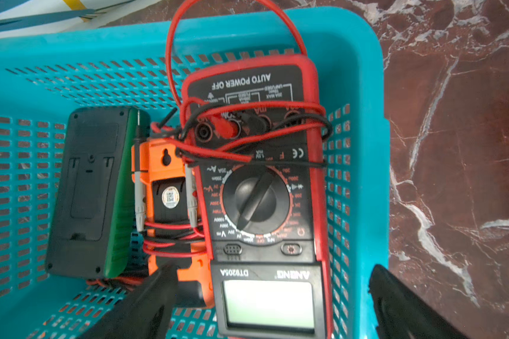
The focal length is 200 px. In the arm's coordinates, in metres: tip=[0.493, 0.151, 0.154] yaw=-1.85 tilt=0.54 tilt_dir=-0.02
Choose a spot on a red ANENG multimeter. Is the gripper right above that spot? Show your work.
Red ANENG multimeter: pixel (260, 201)
Spot straight below the gripper: (279, 247)
Offset right in the image ~ -0.011 m
Offset up in the image ~ 0.028 m
Image right, in the arm's axes = (cos(yaw), sin(yaw)) = (cos(-1.85), sin(-1.85)) = (-0.276, -0.961)
Image up, in the arm's axes = (-sin(yaw), cos(yaw)) = (0.961, -0.276)
Move = offset right * image right + offset up * image up = -0.011 * (-0.276, -0.961) + 0.028 * (0.961, -0.276) = (0.030, 0.003) m
New position = tip + move = (0.493, 0.151) + (0.030, 0.003) = (0.523, 0.154) m
Distance to move = sqrt(0.030**2 + 0.003**2) = 0.030 m
Lined up (within 0.02 m)? 0.030 >= 0.02, so no
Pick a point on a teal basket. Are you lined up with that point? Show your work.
Teal basket: pixel (360, 77)
Spot straight below the gripper: (279, 247)
Offset right in the image ~ 0.048 m
Offset up in the image ~ 0.097 m
Image right, in the arm's axes = (cos(yaw), sin(yaw)) = (cos(-1.85), sin(-1.85)) = (-0.276, -0.961)
Image up, in the arm's axes = (-sin(yaw), cos(yaw)) = (0.961, -0.276)
Move = offset right * image right + offset up * image up = 0.048 * (-0.276, -0.961) + 0.097 * (0.961, -0.276) = (0.080, -0.073) m
New position = tip + move = (0.493, 0.151) + (0.080, -0.073) = (0.573, 0.078) m
Distance to move = sqrt(0.080**2 + (-0.073)**2) = 0.108 m
Lined up (within 0.02 m)? 0.108 >= 0.02, so no
